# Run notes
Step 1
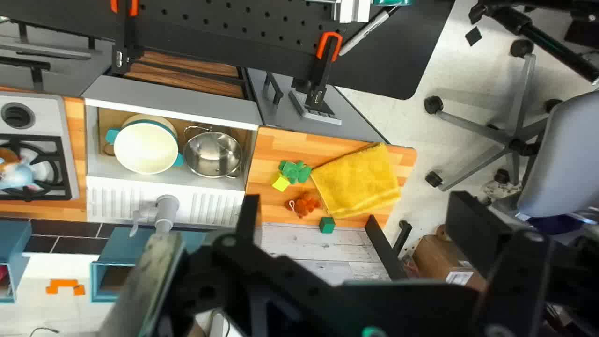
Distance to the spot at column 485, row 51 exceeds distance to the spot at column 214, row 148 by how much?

The spot at column 485, row 51 is farther by 0.554 meters.

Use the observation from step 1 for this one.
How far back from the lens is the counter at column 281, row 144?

Somewhere near 0.735 meters.

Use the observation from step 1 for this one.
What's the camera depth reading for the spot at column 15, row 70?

Depth: 0.633 meters.

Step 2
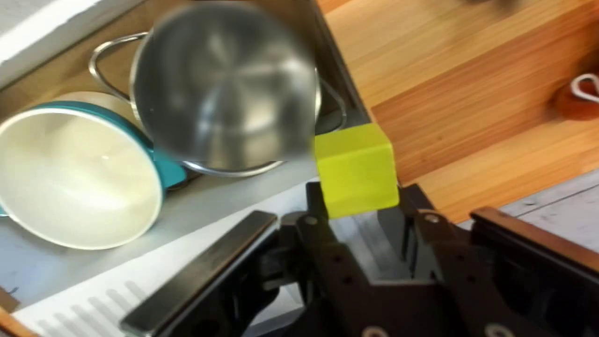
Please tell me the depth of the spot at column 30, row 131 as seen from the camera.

The spot at column 30, row 131 sits about 0.273 meters away.

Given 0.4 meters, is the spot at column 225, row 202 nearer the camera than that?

Yes.

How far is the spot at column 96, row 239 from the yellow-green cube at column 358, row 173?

I'd say 0.256 meters.

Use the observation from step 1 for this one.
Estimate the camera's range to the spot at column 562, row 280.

Depth: 0.113 meters.

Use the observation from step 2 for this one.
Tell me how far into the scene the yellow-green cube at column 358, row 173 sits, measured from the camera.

0.135 meters or so.

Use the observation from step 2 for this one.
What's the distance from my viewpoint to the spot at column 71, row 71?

Around 0.279 meters.

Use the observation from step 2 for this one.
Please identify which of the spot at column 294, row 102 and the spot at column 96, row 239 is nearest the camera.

The spot at column 294, row 102, I think.

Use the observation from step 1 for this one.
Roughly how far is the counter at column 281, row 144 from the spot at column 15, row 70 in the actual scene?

Roughly 0.512 meters in a straight line.

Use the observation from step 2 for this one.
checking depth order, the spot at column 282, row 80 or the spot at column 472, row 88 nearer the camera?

I'd say the spot at column 472, row 88.

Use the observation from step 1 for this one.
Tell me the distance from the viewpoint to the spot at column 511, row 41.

The camera is 1.319 meters from the spot at column 511, row 41.

